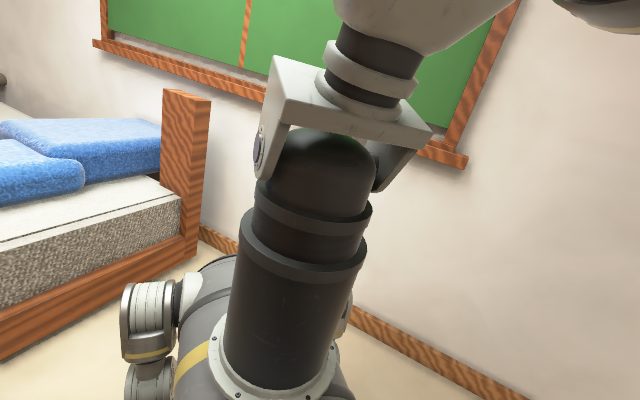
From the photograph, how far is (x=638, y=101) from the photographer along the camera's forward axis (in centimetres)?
75.1

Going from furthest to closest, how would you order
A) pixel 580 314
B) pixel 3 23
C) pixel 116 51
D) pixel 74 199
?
pixel 3 23 > pixel 116 51 > pixel 74 199 > pixel 580 314

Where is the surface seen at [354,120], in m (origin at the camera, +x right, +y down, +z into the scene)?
(0.030, -0.068, 0.244)

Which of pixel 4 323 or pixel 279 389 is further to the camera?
pixel 4 323

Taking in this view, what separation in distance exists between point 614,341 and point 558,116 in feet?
2.437

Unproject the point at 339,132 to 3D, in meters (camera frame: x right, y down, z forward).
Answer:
(0.017, -0.059, 0.250)

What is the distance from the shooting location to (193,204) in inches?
50.49

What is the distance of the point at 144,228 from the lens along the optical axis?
45.05 inches

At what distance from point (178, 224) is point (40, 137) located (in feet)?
1.865

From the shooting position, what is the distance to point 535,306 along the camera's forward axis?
98.3 cm

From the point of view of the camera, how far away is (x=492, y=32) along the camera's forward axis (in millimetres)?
809

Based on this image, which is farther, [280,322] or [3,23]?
[3,23]

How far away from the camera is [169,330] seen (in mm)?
543

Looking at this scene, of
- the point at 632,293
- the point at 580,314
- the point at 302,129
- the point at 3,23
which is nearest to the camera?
the point at 302,129

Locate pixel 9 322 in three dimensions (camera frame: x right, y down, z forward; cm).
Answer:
(-87.6, 34.6, 80.6)

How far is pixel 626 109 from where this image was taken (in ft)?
2.508

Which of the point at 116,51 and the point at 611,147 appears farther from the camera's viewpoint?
the point at 116,51

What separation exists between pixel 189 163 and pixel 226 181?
0.264 metres

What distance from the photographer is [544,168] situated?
87.3cm

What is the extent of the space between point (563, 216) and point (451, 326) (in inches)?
22.16

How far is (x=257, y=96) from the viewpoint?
1.165m

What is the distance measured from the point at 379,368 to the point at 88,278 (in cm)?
111.8

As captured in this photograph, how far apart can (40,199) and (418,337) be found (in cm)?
151.2
